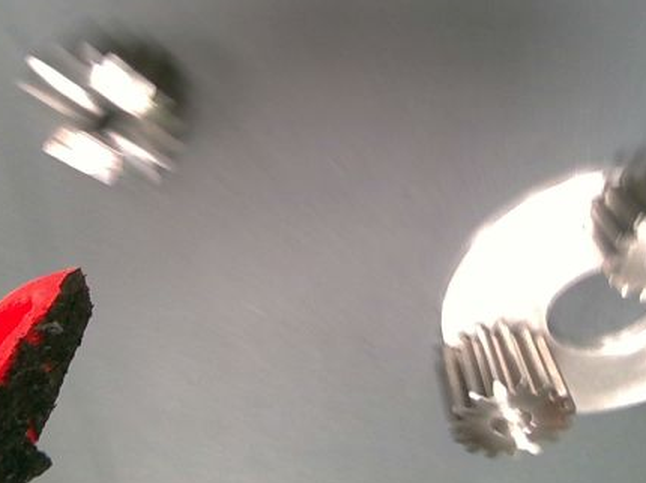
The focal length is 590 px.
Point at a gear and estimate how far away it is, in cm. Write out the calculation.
Pixel: (511, 402)
Opposite edges: (502, 323), (517, 450)
Size in pixels = √((517 - 502)² + (450 - 323)²) = 128 px
Physical size ≈ 5.1 cm
Depth = focal length × physical size / size in pixels = 590 × 5.1 / 128 = 23.5 cm
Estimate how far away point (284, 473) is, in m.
0.318
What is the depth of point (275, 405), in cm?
28.7
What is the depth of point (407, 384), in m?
0.281
